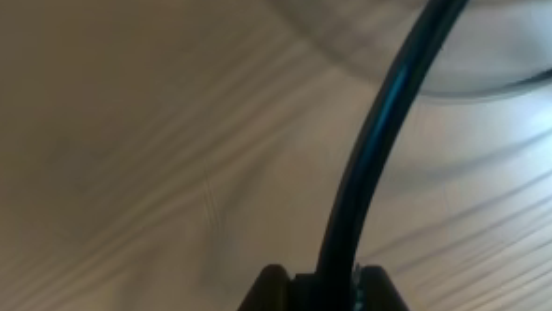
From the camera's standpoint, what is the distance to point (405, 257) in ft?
0.946

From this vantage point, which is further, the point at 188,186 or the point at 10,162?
the point at 10,162

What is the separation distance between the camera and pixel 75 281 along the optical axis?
1.232ft

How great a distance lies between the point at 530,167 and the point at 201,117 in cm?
14.9

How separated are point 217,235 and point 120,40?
109mm

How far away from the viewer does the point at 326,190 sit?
0.286m

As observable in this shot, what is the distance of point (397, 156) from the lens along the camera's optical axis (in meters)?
0.265

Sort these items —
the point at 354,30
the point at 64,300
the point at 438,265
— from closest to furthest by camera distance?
the point at 354,30
the point at 438,265
the point at 64,300

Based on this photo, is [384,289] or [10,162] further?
[10,162]

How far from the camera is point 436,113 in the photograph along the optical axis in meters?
0.249

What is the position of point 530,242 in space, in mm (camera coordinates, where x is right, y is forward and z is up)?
(111, 262, -38)

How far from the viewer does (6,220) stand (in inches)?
14.60

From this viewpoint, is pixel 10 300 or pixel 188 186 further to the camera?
pixel 10 300

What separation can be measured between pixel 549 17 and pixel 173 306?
251 mm

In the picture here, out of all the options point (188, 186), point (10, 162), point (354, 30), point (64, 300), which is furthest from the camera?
point (64, 300)

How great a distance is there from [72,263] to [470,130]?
0.242 meters

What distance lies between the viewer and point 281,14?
252mm

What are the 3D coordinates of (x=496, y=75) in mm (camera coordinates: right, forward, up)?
(88, 233, 31)

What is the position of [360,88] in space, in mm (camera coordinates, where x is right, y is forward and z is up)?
(36, 256, 28)

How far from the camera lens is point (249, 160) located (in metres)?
0.293

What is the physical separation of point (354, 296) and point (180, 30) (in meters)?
0.208

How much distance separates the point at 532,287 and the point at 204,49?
18.2 centimetres

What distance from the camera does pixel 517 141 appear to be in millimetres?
243
